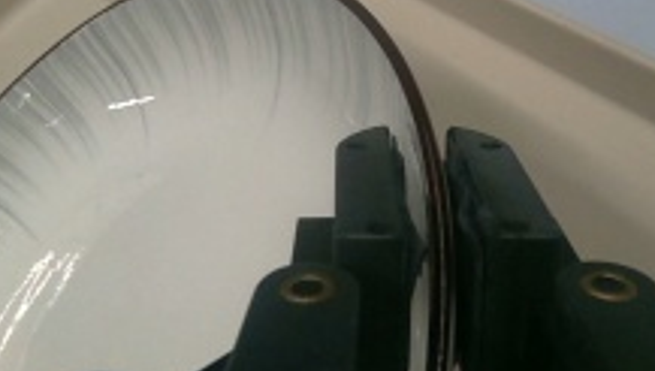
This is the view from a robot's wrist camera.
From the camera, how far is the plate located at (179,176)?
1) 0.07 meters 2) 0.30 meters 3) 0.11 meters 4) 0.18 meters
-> 4
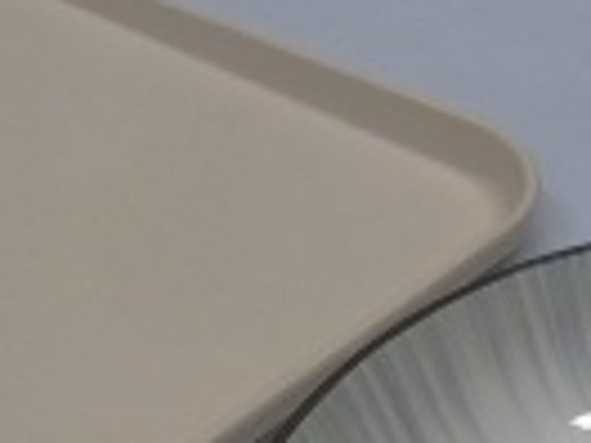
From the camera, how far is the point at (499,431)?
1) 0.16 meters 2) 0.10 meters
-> 1
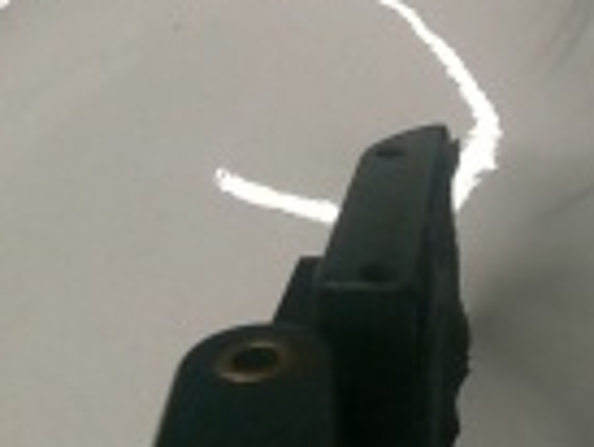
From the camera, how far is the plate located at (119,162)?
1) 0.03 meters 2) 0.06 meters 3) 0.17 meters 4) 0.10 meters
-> 3
